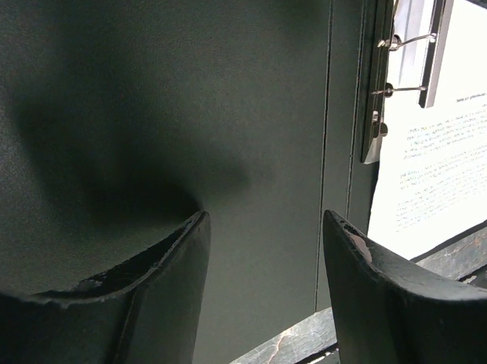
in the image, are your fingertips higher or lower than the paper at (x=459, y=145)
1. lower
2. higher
1
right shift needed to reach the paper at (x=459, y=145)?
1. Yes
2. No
1
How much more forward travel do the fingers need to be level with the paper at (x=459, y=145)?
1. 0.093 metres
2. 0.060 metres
1
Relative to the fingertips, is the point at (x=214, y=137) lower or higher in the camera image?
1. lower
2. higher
2
